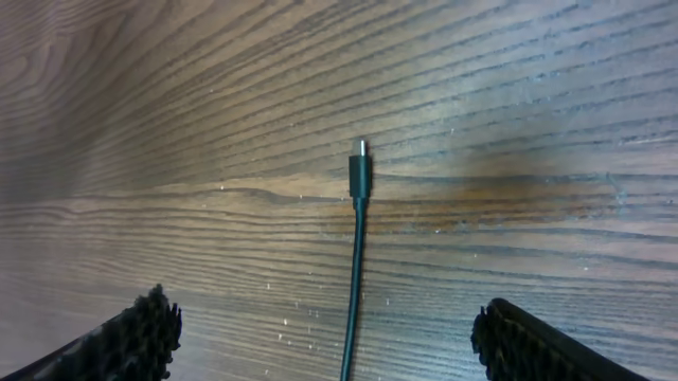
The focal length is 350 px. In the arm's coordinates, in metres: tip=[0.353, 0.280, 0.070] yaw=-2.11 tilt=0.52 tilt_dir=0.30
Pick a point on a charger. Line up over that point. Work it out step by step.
Charger: at (360, 177)
Spot straight below the gripper: (398, 248)
Error right in the image ≈ -0.018 m
Error up in the image ≈ 0.034 m
Image right, in the arm's axes = (cos(yaw), sin(yaw)) = (cos(-2.11), sin(-2.11)) = (-0.513, -0.858)
Image up, in the arm's axes = (-sin(yaw), cos(yaw)) = (0.858, -0.513)
Move = error right × image right + error up × image up = -0.018 × (-0.513, -0.858) + 0.034 × (0.858, -0.513) = (0.038, -0.002) m
Goal = tip + move = (0.353, 0.280) + (0.038, -0.002) = (0.391, 0.278) m
Distance to move = √(0.038² + (-0.002)²) = 0.038 m
Lined up before the move (within 0.02 m)? 0.038 ≥ 0.02, so no
